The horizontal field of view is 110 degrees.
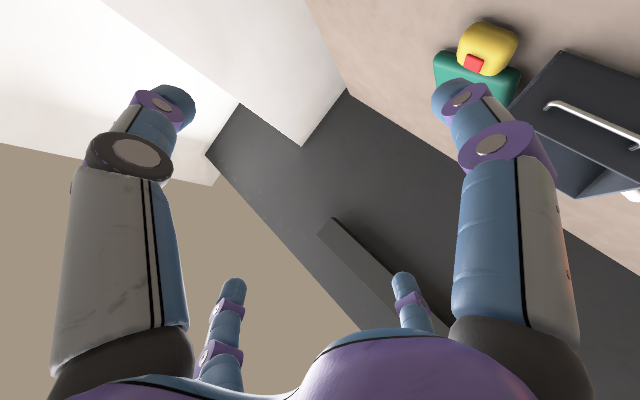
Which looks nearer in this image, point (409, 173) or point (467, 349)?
point (467, 349)

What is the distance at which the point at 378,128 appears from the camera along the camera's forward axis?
3.901 feet

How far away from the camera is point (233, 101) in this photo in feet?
5.111

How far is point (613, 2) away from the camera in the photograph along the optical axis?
0.195 metres

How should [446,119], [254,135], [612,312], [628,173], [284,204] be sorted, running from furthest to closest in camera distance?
[254,135], [284,204], [612,312], [628,173], [446,119]

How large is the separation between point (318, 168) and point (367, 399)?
1288mm

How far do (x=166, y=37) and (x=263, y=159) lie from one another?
34.23 inches

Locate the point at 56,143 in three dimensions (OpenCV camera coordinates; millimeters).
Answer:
(-1238, -266, 1065)

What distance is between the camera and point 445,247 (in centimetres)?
100.9

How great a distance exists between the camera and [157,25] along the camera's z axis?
0.578m

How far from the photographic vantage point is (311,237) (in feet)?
4.145

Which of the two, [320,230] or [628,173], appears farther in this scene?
[320,230]

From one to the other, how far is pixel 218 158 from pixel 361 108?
1.039 meters

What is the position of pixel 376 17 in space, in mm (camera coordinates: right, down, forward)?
(104, -337, 418)

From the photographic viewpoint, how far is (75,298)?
4.6 cm

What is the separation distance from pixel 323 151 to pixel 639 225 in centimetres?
109.7

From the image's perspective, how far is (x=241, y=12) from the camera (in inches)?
27.13

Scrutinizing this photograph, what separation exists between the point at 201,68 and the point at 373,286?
1.049 meters

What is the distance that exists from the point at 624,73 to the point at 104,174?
421mm

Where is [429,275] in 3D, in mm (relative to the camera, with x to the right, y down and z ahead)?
(493, 340, 1020)

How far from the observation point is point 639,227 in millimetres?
413

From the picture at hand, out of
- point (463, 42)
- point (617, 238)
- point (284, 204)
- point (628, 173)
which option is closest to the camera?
point (628, 173)

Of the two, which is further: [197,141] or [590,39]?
[197,141]
